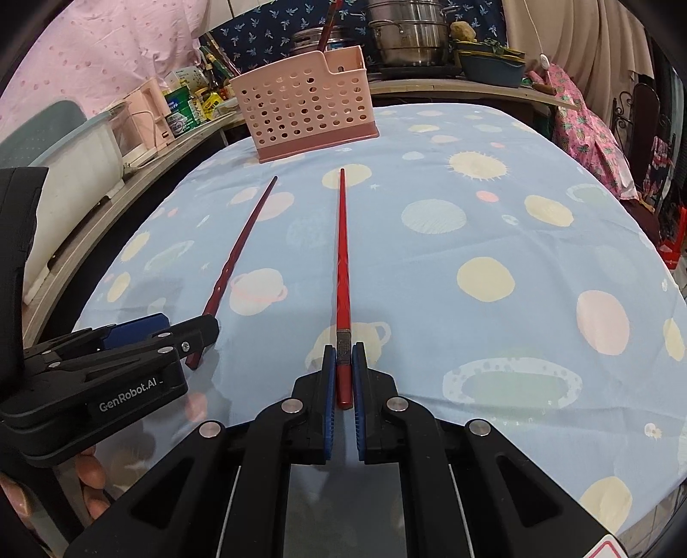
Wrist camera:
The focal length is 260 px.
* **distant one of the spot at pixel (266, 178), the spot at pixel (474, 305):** spot at pixel (266, 178)
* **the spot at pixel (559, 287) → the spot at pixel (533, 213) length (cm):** 7.6
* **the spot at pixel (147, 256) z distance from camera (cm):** 26.3
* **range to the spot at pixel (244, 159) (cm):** 40.2
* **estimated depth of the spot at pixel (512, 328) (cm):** 11.6
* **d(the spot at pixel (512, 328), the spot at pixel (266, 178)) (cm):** 30.6
